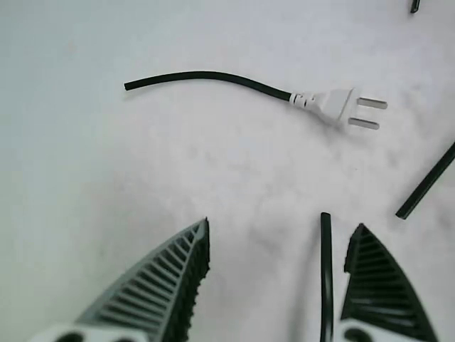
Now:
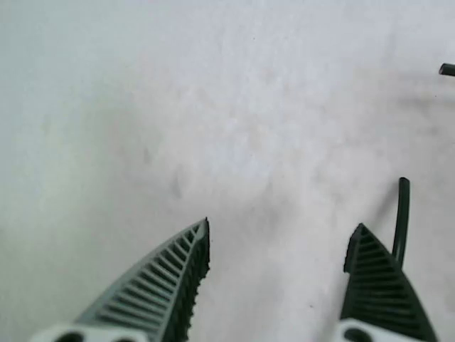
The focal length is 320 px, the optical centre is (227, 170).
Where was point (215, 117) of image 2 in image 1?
[153, 200]
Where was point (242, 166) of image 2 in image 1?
hidden
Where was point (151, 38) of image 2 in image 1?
[91, 145]
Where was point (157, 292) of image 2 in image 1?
on the gripper
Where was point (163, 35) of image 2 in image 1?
[100, 139]
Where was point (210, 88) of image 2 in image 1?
[146, 175]
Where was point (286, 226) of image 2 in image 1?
[232, 286]
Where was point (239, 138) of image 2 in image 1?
[178, 214]
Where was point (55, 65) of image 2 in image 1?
[13, 187]
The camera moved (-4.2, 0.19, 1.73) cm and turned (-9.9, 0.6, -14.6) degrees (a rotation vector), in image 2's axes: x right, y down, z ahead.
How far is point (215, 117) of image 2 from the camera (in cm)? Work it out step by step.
Same point in image 1: (153, 200)
Lens distortion: small
With the camera's turn undone = (153, 200) rotated by (9.9, -0.6, 14.6) degrees = (151, 125)
Parallax in x = 151 - 215 = -64 px
Pixels from centre = 151 - 227 = -76 px
Depth = (focal length * move right - pixels from centre * move ahead) / parallax = (320 * (-4.2) - (-76) * 1.73) / (-64) = (-1344 - (-131.48)) / (-64) = -1212.52 / (-64) = 18.9 cm
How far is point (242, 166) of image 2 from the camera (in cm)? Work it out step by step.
Same point in image 1: hidden, so can't triangulate
Estimated depth ≈ 18.1 cm
